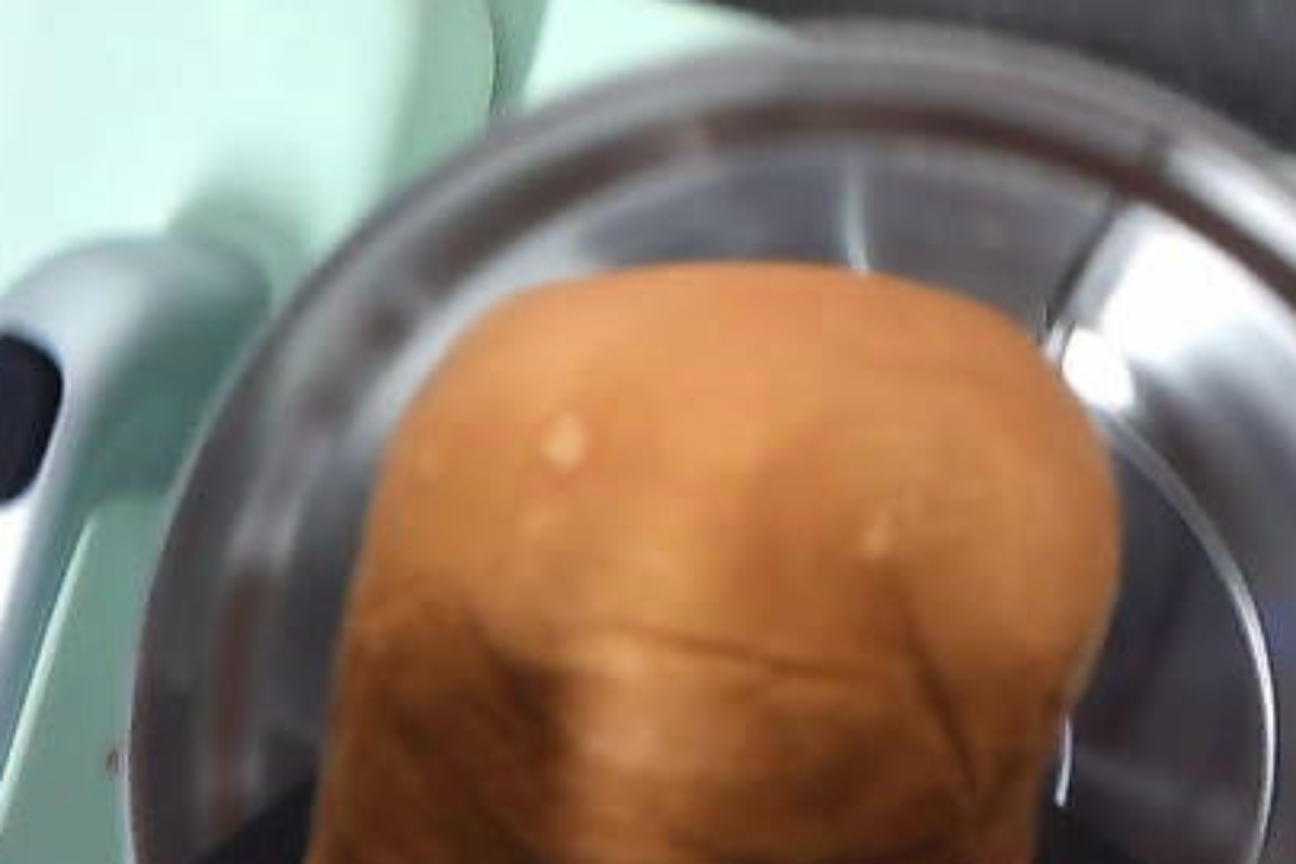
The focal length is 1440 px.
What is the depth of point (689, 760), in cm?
7.4
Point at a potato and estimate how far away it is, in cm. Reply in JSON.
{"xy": [699, 705], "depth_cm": 7.4}
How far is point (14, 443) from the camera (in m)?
0.183
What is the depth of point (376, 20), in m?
0.207
